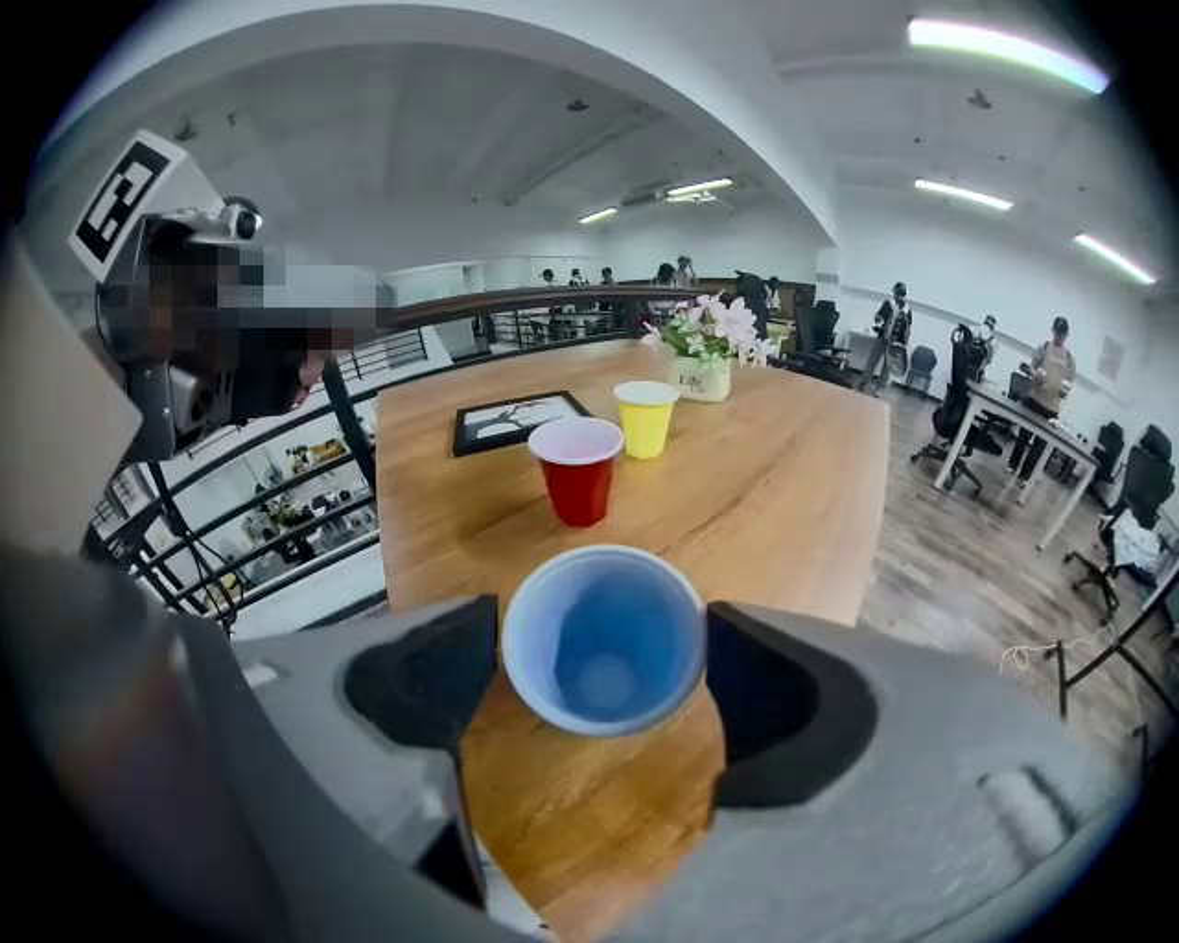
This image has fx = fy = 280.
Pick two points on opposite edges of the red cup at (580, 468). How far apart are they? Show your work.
Real size ≈ 6.3 cm
Edges: (545, 483), (620, 453)
Apparent size = √((620 - 545)² + (483 - 453)²) = 81 px
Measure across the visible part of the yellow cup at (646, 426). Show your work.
Real size ≈ 9.3 cm
Edges: (646, 382), (646, 457)
Apparent size = 457 - 382 = 75 px
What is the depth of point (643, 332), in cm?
138.0
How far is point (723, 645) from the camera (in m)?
0.070
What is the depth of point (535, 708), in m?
0.064
